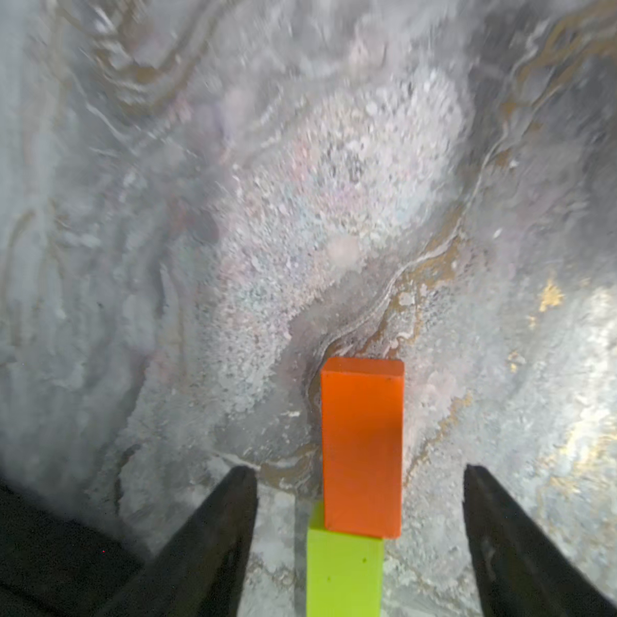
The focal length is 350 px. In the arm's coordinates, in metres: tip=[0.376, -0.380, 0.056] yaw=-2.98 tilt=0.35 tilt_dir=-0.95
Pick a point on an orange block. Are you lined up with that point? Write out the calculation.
Orange block: pixel (362, 446)
Going straight down, the gripper lands at: (373, 431)
Offset right in the image ≈ -0.004 m
Offset up in the image ≈ -0.005 m
Image right, in the arm's axes = (cos(yaw), sin(yaw)) = (cos(-2.98), sin(-2.98)) = (-0.987, -0.161)
Image up, in the arm's axes = (-sin(yaw), cos(yaw)) = (0.161, -0.987)
Move = offset right × image right + offset up × image up = -0.004 × (-0.987, -0.161) + (-0.005) × (0.161, -0.987) = (0.003, 0.006) m
Target = tip + move = (0.376, -0.380) + (0.003, 0.006) = (0.379, -0.374) m
Distance to move = √(0.003² + 0.006²) = 0.007 m
Lined up (within 0.02 m)? 0.007 < 0.02, so yes
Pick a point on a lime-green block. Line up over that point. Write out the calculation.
Lime-green block: pixel (343, 572)
Going straight down, the gripper lands at: (373, 431)
Offset right in the image ≈ -0.011 m
Offset up in the image ≈ -0.058 m
Image right, in the arm's axes = (cos(yaw), sin(yaw)) = (cos(-2.98), sin(-2.98)) = (-0.987, -0.161)
Image up, in the arm's axes = (-sin(yaw), cos(yaw)) = (0.161, -0.987)
Move = offset right × image right + offset up × image up = -0.011 × (-0.987, -0.161) + (-0.058) × (0.161, -0.987) = (0.002, 0.059) m
Target = tip + move = (0.376, -0.380) + (0.002, 0.059) = (0.378, -0.321) m
Distance to move = √(0.002² + 0.059²) = 0.059 m
Lined up to begin with (within 0.02 m)? 0.059 ≥ 0.02, so no
